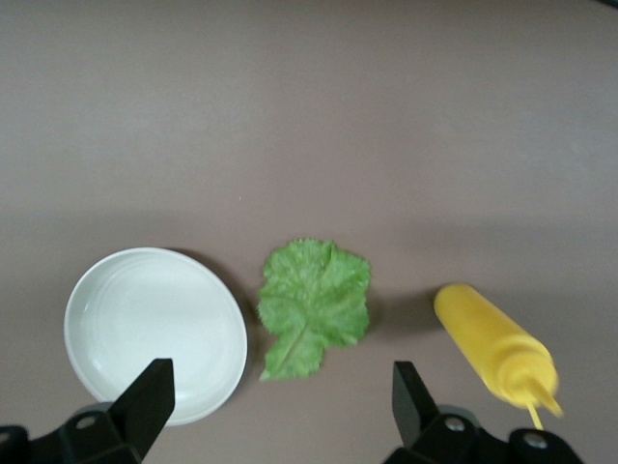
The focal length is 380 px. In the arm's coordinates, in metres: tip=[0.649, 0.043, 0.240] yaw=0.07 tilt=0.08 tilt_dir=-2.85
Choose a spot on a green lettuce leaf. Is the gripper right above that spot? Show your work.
Green lettuce leaf: pixel (312, 304)
Where the gripper would land: (315, 263)
Offset right in the image ~ -0.003 m
Offset up in the image ~ -0.043 m
Image right, in the arm's axes = (cos(yaw), sin(yaw)) = (cos(0.07), sin(0.07)) = (0.998, 0.070)
Image up, in the arm's axes = (-sin(yaw), cos(yaw)) = (-0.070, 0.998)
Move = offset right * image right + offset up * image up = -0.003 * (0.998, 0.070) + (-0.043) * (-0.070, 0.998) = (0.000, -0.043) m
Target = tip + move = (0.649, 0.043) + (0.000, -0.043) = (0.649, 0.000) m
Length of the move = sqrt(0.000**2 + (-0.043)**2) = 0.043 m
Lined up (within 0.02 m)? 0.043 >= 0.02, so no
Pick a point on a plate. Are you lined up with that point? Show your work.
Plate: pixel (145, 304)
Where the gripper would land: (315, 263)
Offset right in the image ~ -0.192 m
Offset up in the image ~ -0.051 m
Image right, in the arm's axes = (cos(yaw), sin(yaw)) = (cos(0.07), sin(0.07)) = (0.998, 0.070)
Image up, in the arm's axes = (-sin(yaw), cos(yaw)) = (-0.070, 0.998)
Move = offset right * image right + offset up * image up = -0.192 * (0.998, 0.070) + (-0.051) * (-0.070, 0.998) = (-0.188, -0.064) m
Target = tip + move = (0.649, 0.043) + (-0.188, -0.064) = (0.461, -0.021) m
Length of the move = sqrt((-0.188)**2 + (-0.064)**2) = 0.199 m
Lined up (within 0.02 m)? 0.199 >= 0.02, so no
